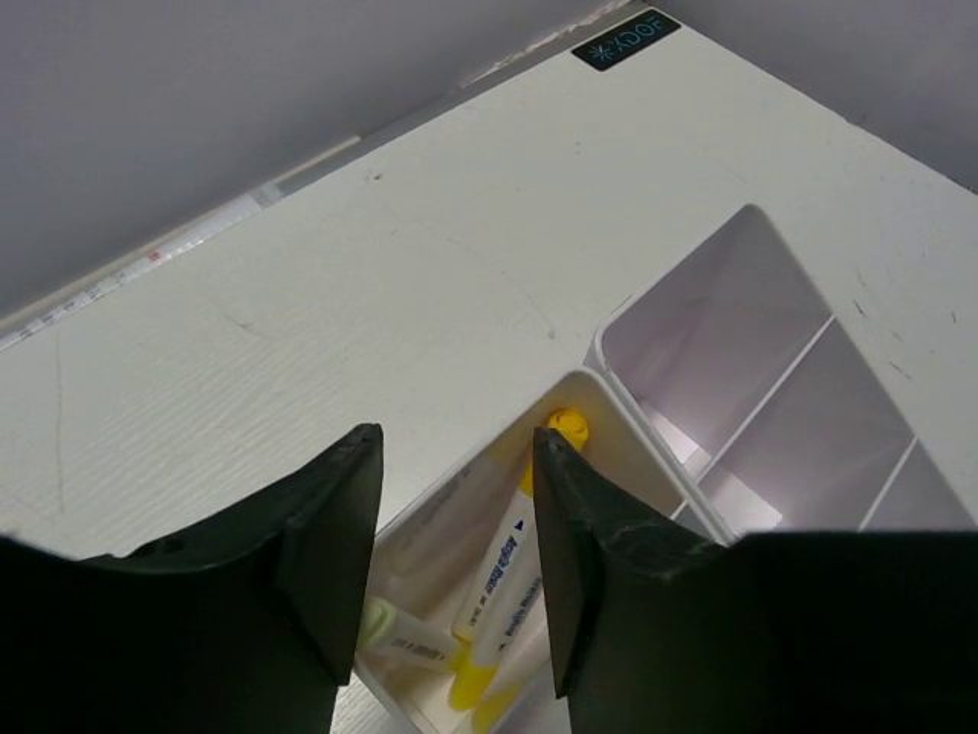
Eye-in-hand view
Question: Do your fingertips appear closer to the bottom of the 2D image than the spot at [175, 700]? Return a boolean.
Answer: False.

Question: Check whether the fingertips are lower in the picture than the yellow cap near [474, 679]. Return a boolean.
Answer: False.

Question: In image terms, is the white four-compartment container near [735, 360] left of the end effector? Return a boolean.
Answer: False

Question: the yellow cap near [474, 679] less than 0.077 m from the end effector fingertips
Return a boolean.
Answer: False

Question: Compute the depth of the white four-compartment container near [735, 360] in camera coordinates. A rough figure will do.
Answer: Maybe 0.25 m.

